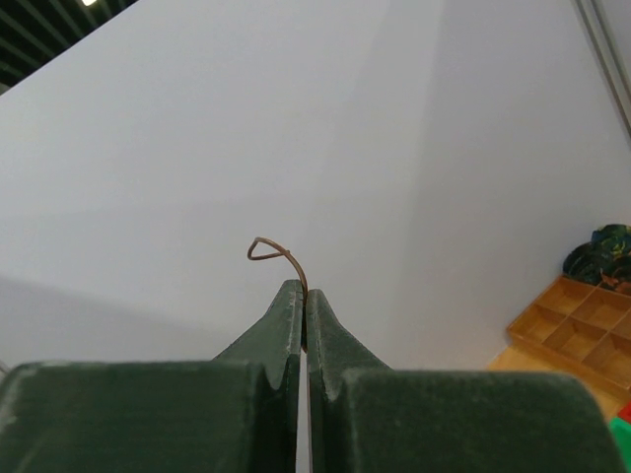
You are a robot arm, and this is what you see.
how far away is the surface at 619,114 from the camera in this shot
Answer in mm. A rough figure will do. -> Approximately 914 millimeters.
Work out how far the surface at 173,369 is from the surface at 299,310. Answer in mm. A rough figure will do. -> Roughly 82 millimeters in a straight line.
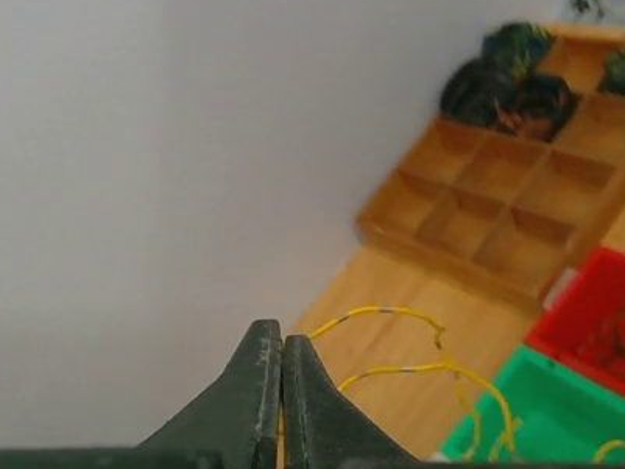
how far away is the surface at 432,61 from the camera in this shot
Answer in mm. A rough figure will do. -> Approximately 861 millimeters.
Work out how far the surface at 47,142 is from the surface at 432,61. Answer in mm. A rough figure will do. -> Roughly 490 millimeters in a straight line.
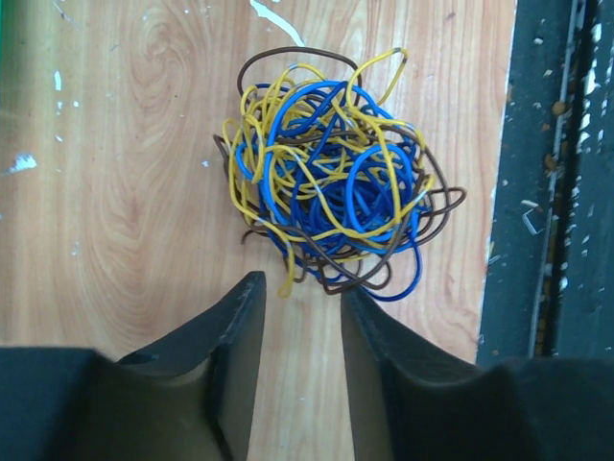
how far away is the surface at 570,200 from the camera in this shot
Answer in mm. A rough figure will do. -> Approximately 203 millimeters.
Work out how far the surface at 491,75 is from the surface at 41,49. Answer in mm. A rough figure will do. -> Roughly 211 millimeters in a straight line.
